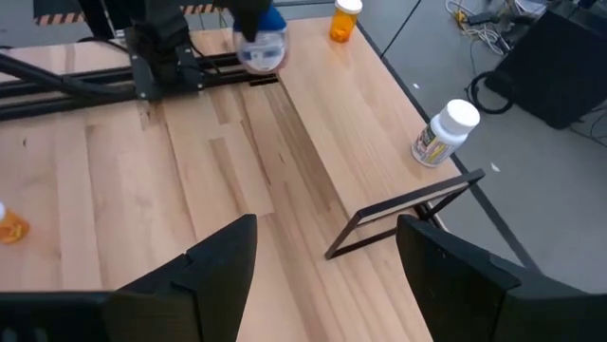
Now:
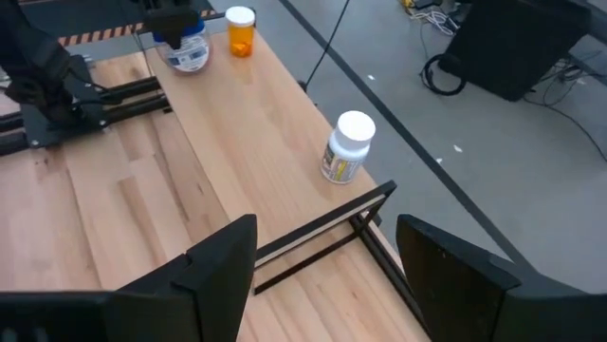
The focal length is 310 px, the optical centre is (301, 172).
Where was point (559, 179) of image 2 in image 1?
[598, 213]
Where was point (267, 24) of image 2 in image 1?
hidden
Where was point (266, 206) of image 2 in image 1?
[364, 174]
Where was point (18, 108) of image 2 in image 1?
[128, 63]
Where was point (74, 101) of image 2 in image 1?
[179, 63]
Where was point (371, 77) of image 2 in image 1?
[416, 86]
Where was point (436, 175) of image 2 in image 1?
[471, 190]
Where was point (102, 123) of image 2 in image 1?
[200, 86]
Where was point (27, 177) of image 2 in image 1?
[134, 124]
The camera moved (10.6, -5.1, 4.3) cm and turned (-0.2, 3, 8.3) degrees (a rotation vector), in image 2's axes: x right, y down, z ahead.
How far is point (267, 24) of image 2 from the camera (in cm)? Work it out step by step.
In image 1: hidden, so can't triangulate
Depth by eye ≈ 226.1 cm
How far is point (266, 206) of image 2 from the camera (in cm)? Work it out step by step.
In image 1: (364, 174)
Lens distortion: small
Without the rotation = (364, 174) rotated by (0.2, -3, -8.3) degrees = (347, 165)
Parallax in x = 347 − 266 = 81 px
Pixels from centre = 347 − 301 = 46 px
Depth = (focal length × move right − pixels from centre × move ahead) / parallax = (310 × 10.6 − 46 × 4.3) / 81 = (3286 − 197.8) / 81 = 3088.2 / 81 = 38.1 cm
